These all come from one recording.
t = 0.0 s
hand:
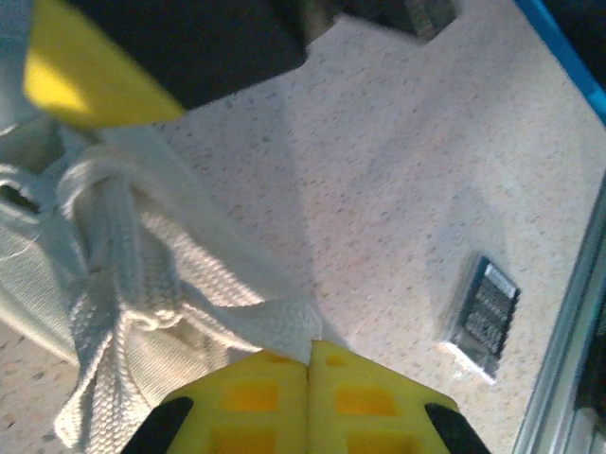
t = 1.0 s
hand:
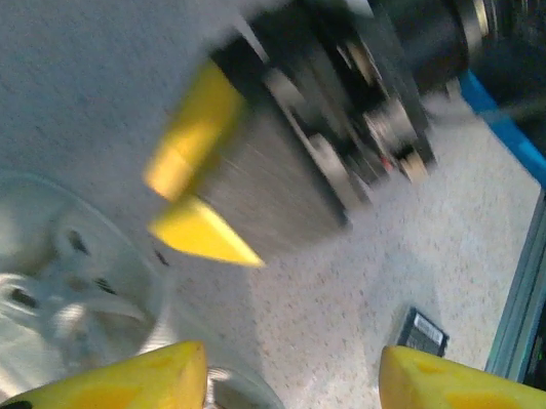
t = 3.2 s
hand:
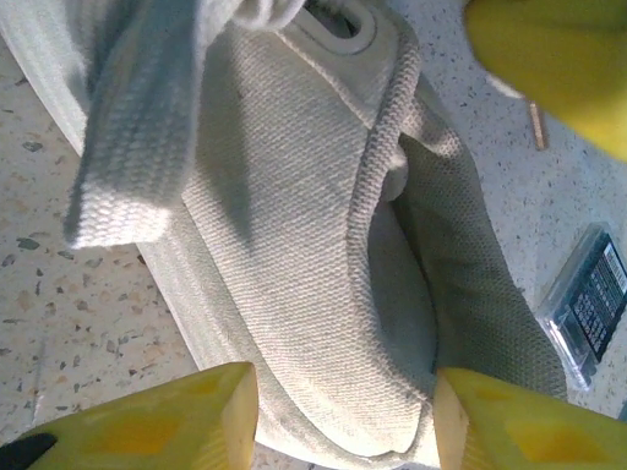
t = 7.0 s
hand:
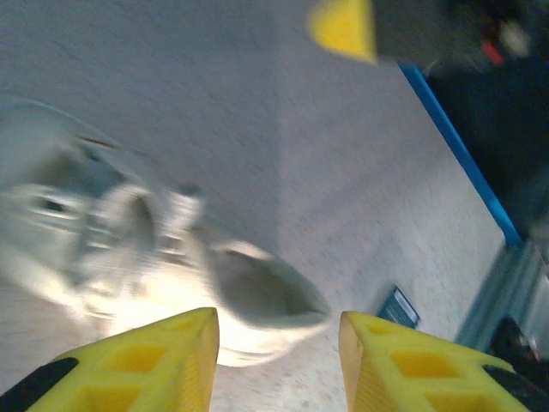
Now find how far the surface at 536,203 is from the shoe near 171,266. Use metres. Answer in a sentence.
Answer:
A straight line from the shoe near 171,266 to the surface at 536,203 would be 0.66 m long.
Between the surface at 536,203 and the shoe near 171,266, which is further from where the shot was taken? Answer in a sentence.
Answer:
Given the shoe near 171,266 and the surface at 536,203, the farther one from the lens is the surface at 536,203.
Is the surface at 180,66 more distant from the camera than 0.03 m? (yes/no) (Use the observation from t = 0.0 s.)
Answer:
yes
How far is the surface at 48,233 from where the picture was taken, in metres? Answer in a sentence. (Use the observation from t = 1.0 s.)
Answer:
Looking through the camera, the surface at 48,233 is about 0.21 m away.
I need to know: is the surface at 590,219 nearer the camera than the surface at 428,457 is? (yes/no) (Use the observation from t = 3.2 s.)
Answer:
no
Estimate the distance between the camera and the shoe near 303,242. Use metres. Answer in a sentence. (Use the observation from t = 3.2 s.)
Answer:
From where the picture was taken, the shoe near 303,242 is about 0.09 m away.
